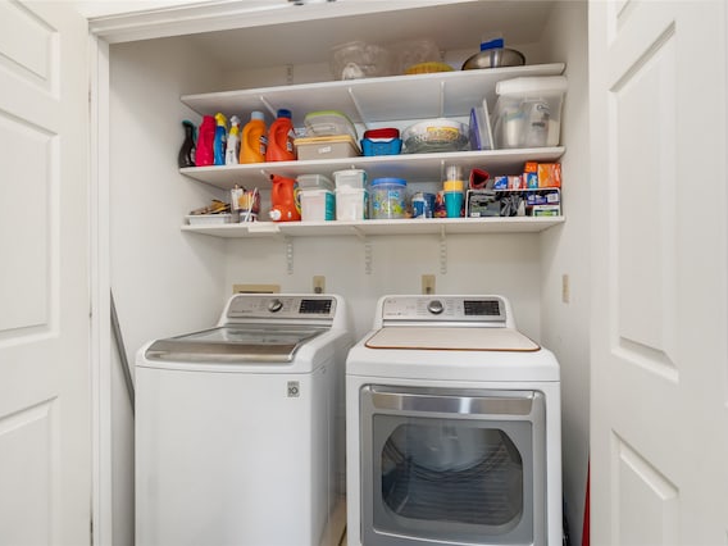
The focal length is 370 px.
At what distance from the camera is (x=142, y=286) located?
1664mm

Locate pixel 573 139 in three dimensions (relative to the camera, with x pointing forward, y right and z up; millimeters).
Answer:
(1447, 843, 538)

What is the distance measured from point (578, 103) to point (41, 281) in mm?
1943

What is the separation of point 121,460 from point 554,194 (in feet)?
7.08

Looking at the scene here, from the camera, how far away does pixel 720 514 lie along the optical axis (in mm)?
499

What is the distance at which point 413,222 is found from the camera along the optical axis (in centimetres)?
171

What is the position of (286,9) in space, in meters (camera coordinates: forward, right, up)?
(1.28, -0.27, 0.91)

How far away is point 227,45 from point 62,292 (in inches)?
63.7

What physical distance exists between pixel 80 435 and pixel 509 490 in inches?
57.3

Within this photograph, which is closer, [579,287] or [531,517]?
[531,517]

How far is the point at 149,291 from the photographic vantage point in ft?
5.58

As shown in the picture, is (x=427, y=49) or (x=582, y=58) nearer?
(x=582, y=58)

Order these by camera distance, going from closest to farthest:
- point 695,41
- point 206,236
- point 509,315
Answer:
point 695,41, point 509,315, point 206,236

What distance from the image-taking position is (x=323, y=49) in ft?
6.89

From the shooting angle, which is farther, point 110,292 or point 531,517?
point 110,292

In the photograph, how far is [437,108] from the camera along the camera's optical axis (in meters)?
1.94

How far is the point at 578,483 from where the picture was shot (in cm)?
140

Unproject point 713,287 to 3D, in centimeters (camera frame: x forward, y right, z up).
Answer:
(51, 51, -2)

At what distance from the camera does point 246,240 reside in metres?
2.33

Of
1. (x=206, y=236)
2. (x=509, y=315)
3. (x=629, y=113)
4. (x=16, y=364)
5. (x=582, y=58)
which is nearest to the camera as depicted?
(x=629, y=113)

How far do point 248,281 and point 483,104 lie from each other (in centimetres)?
166

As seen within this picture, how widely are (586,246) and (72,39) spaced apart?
1908 mm

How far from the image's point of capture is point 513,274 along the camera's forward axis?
2.02 meters
